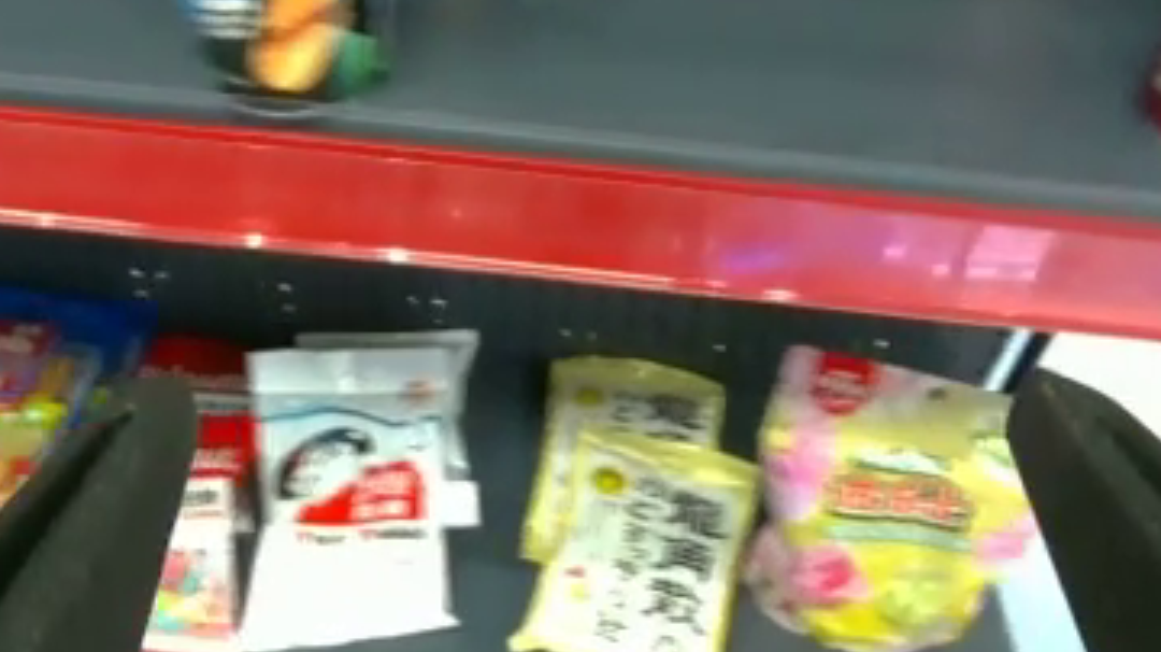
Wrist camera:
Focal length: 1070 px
**Question:** how far away is the white packet near (349,553) from the camera in this shot
I need it in m. No need to be exact.
**Answer:** 0.72

**Question:** Can you estimate how long the white packet near (349,553) is, in m? No need to be exact.
**Answer:** 0.21

**Question:** Please check if the white packet near (349,553)'s width goes beyond 0.07 m. Reply YES or NO.
**Answer:** YES

